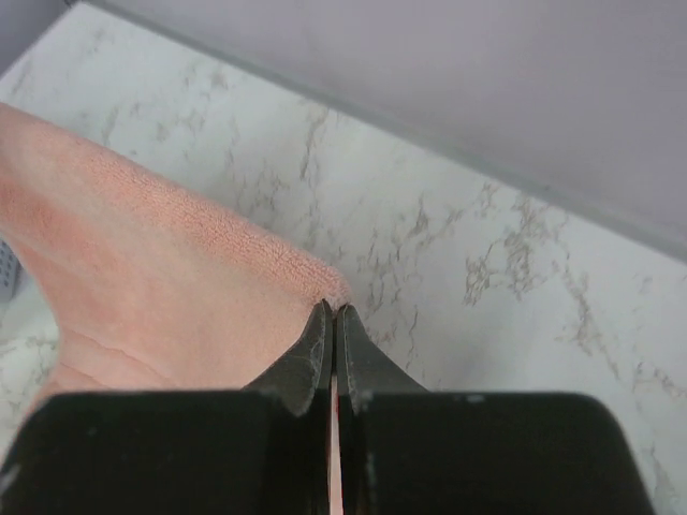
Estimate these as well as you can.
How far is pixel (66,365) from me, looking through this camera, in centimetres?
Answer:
42.0 cm
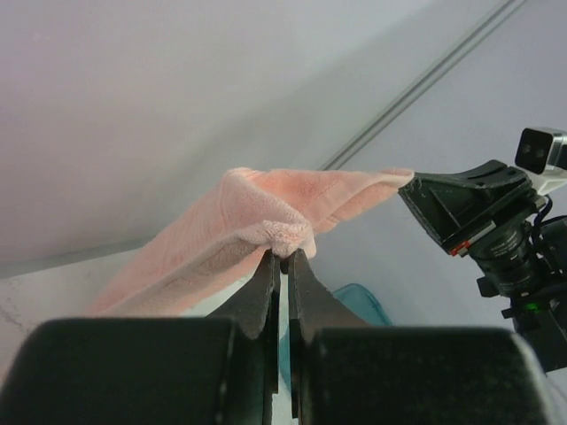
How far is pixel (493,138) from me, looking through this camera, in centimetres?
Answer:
70.8 cm
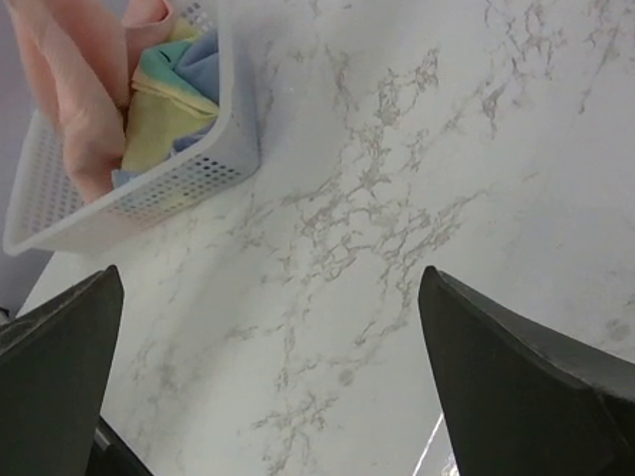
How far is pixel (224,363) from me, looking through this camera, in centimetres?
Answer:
52.5 cm
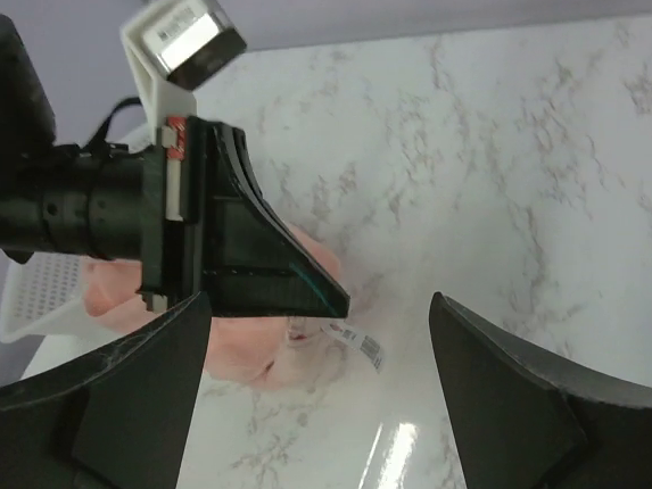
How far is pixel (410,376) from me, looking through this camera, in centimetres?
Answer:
42.5 cm
